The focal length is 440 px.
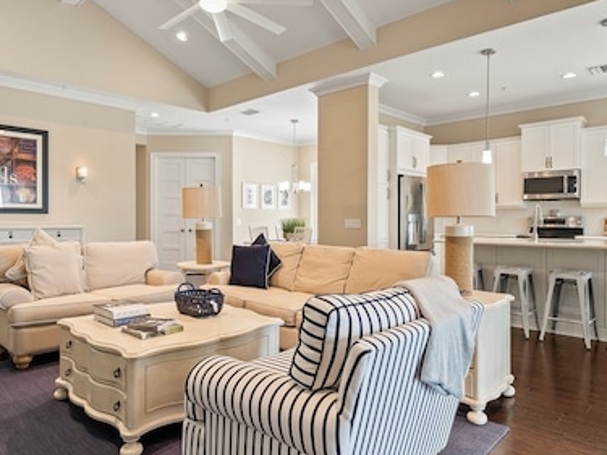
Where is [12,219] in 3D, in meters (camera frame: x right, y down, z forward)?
(-3.75, -0.10, 5.58)

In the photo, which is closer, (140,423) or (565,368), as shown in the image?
(140,423)

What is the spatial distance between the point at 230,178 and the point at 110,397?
6.36 m

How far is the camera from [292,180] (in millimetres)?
9852

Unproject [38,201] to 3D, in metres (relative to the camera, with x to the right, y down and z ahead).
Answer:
(-3.56, -0.34, 5.83)

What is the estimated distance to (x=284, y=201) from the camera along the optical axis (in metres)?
9.63

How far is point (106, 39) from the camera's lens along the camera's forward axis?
6.02 m

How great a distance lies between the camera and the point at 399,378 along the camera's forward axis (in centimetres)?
154

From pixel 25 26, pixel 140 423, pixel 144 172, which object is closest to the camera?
pixel 140 423

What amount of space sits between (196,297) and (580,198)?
18.7 feet

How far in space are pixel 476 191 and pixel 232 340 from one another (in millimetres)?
1749

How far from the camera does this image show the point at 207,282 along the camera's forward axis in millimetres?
4561

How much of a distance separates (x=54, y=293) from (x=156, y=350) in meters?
2.03

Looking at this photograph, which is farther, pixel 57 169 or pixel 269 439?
pixel 57 169

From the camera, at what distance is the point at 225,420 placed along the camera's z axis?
1685 mm

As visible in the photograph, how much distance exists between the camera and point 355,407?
1.37 meters

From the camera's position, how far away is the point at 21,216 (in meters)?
5.68

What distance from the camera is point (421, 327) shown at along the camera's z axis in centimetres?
160

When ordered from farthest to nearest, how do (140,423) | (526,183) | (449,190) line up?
(526,183), (449,190), (140,423)

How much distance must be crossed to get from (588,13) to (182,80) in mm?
5247

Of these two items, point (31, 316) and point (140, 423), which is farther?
point (31, 316)

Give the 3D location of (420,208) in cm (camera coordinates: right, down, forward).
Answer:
(179, -29, 680)

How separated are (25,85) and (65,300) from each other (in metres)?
3.57
